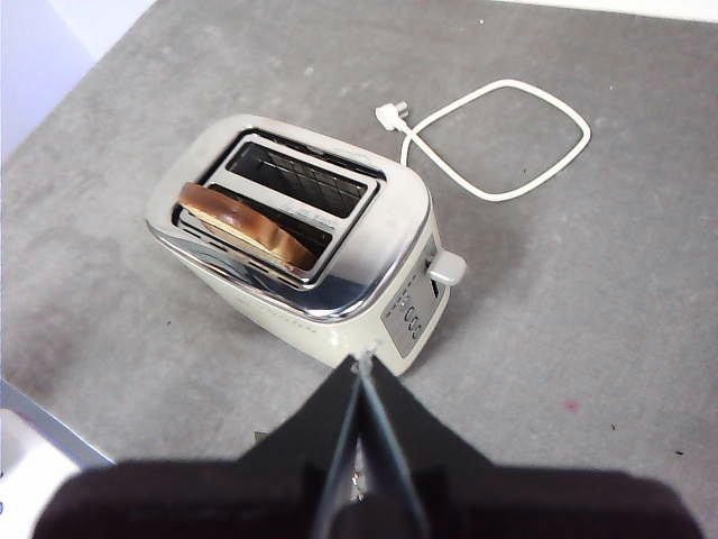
Prompt: What is the projected distance from the fingertips to the bread along the approach direction, in millimeters? Roughly is fine. Digits only.
Response: 225

Prompt: Quick check: fingertips to the pale knob, along the approach axis, how far, in millimeters? Roughly is fine. Digits only.
Response: 264

Prompt: Left/right offset of the bread with respect to the end effector, in millimeters? Roughly is fine. Digits only. Use signs: + is right.
Response: -82

